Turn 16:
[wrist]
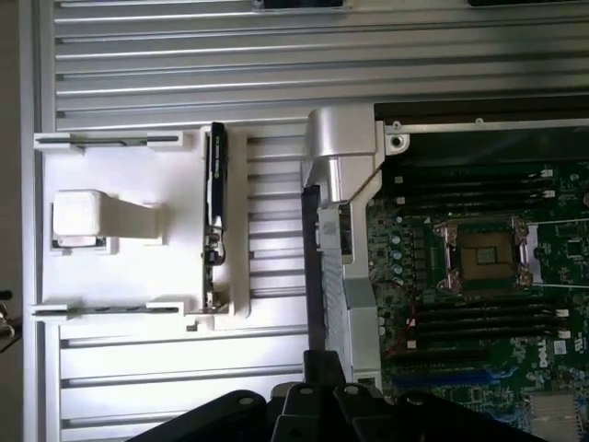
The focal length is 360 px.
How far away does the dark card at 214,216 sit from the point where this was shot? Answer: Roughly 29.7 cm
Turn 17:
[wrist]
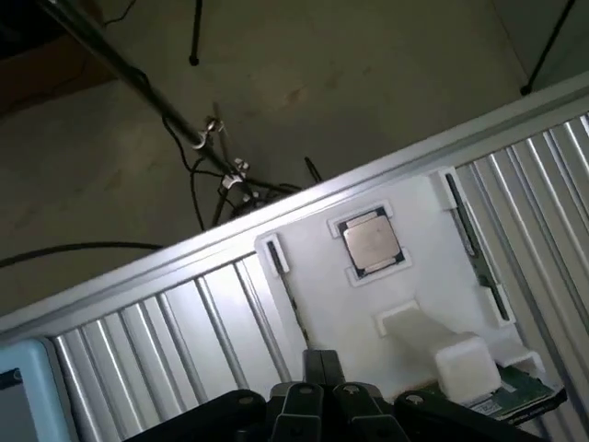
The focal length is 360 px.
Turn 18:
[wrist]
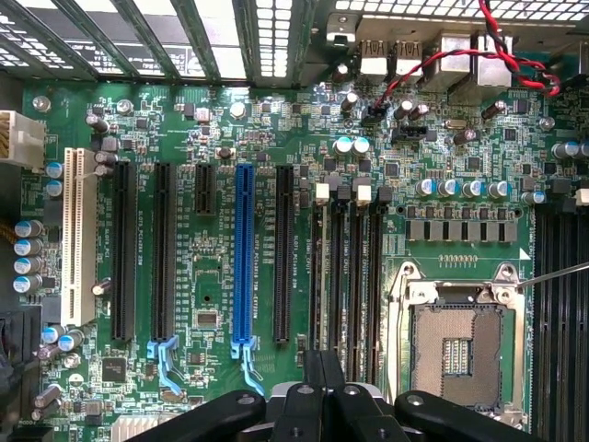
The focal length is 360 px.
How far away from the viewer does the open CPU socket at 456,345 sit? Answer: Roughly 19.8 cm
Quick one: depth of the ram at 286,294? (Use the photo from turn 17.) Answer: Roughly 31.2 cm
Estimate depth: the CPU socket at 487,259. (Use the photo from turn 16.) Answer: Roughly 36.3 cm
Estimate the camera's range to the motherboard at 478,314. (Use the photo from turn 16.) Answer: Roughly 35.9 cm
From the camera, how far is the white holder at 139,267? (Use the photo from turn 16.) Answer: Roughly 36.2 cm
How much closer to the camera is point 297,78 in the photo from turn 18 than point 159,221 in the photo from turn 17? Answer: 101.3 cm
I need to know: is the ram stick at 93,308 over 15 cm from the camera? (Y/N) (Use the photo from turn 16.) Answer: Y
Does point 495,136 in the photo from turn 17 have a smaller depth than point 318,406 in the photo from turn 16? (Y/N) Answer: N
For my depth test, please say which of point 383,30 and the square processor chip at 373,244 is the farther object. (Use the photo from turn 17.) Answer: Point 383,30
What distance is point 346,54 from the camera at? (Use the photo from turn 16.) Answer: Roughly 39.2 cm
